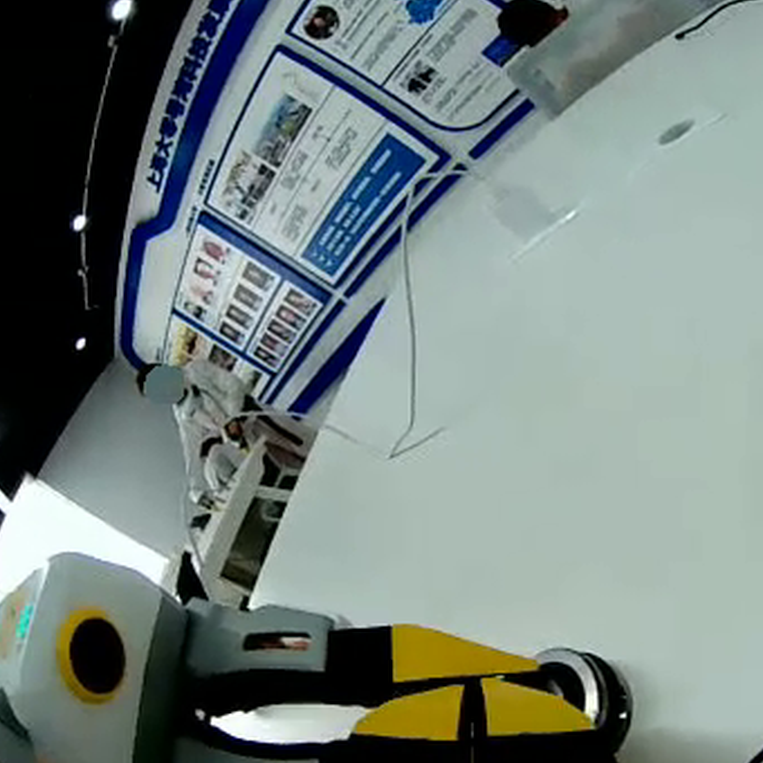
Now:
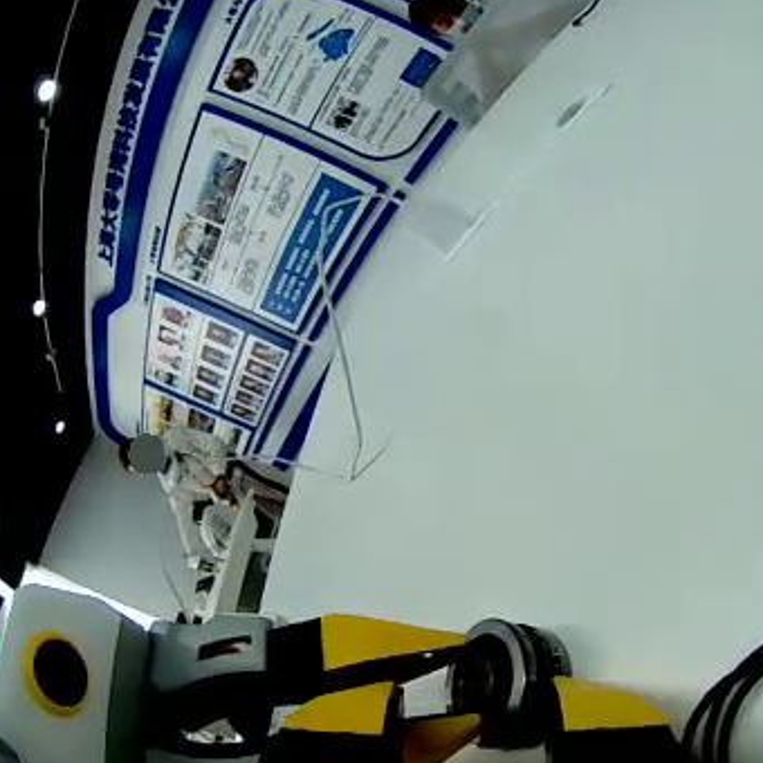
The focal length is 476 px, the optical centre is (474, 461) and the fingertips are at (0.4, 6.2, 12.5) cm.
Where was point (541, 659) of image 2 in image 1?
[612, 694]
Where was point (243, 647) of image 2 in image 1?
[298, 643]
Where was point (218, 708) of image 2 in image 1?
[257, 697]
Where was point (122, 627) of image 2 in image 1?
[162, 605]
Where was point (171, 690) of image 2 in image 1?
[209, 676]
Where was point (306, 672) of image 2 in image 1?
[369, 678]
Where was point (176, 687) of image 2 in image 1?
[214, 674]
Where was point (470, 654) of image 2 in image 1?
[540, 679]
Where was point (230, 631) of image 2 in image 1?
[284, 625]
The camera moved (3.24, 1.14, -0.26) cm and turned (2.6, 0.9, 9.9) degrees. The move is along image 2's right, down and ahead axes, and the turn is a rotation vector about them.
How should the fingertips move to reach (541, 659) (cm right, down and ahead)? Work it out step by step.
Match in image 1: (612, 694)
Lens distortion: too large to triangulate
Depth ≈ 12.7 cm
Right of the camera ≈ 1.9 cm
Down from the camera ≈ 5.6 cm
Offset = (right, down, depth) - fingertips = (1.9, 5.6, 12.7) - (0.4, 6.2, 12.5) = (1.5, -0.6, 0.2) cm
If I closed now, would that point be between the fingertips? yes
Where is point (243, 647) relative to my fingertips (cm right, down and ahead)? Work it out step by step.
Match in image 1: (298, 643)
Lens distortion: too large to triangulate
Depth ≈ 14.5 cm
Right of the camera ≈ -8.2 cm
Down from the camera ≈ 6.6 cm
Offset = (right, down, depth) - fingertips = (-8.2, 6.6, 14.5) - (0.4, 6.2, 12.5) = (-8.6, 0.4, 2.0) cm
If I closed now, would that point be between the fingertips? no
